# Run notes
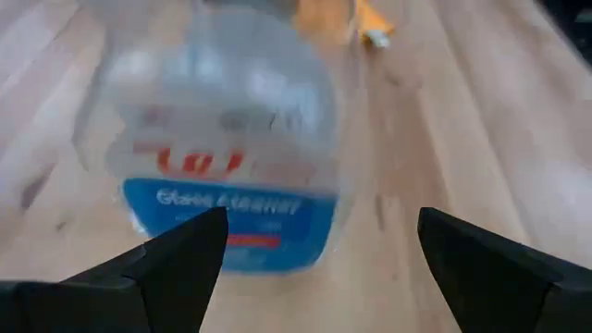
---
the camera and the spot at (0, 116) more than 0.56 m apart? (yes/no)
no
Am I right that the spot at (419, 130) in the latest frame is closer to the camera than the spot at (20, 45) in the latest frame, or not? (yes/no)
yes
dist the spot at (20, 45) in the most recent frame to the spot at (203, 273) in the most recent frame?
It's about 0.383 m.
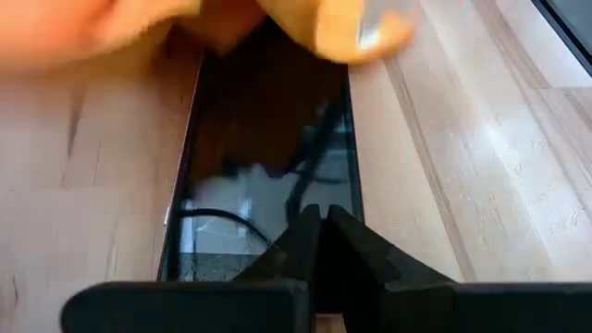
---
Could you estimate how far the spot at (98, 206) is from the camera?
I'd estimate 0.083 m.
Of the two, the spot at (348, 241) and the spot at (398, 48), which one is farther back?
the spot at (398, 48)
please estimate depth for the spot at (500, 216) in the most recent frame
0.102 m from the camera.
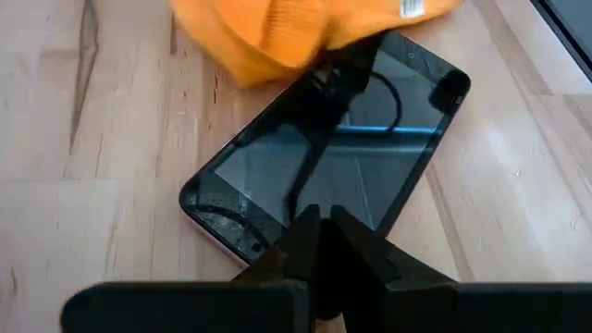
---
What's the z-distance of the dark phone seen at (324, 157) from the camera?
0.127 m from the camera.
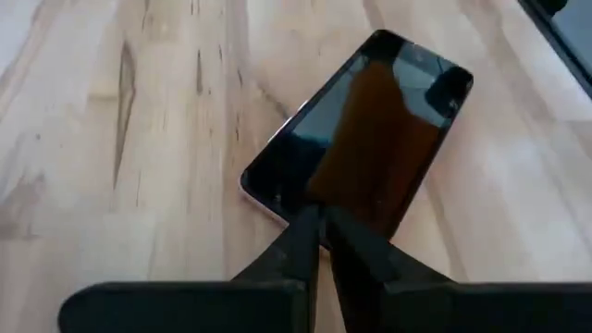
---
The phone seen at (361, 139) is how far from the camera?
Looks like 0.147 m.
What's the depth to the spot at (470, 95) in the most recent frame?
The depth is 0.182 m.
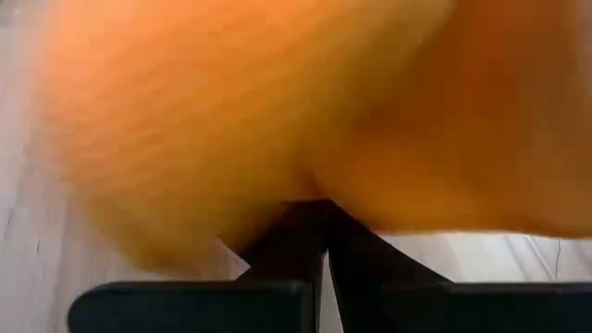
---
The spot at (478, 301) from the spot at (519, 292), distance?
About 0.005 m apart.
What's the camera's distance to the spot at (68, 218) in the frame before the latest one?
0.124 m.
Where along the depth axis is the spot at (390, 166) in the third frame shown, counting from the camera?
About 0.128 m from the camera.
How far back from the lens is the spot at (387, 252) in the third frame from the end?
Estimated at 0.070 m.
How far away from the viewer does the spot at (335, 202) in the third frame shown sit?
0.118 m from the camera.
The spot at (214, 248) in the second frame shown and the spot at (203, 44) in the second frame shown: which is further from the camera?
The spot at (203, 44) in the second frame shown is the farther one.
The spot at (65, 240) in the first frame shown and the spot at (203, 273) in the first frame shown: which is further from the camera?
The spot at (65, 240) in the first frame shown lies farther out.
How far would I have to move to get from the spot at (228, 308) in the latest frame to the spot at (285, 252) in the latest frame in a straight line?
Estimated: 0.036 m.
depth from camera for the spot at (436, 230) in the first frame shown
About 0.094 m from the camera.
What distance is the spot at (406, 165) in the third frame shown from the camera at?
About 0.129 m from the camera.
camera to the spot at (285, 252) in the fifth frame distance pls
Maybe 0.070 m.
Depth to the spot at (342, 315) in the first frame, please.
Estimated at 0.174 m.
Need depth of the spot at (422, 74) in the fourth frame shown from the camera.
I'd say 0.173 m.
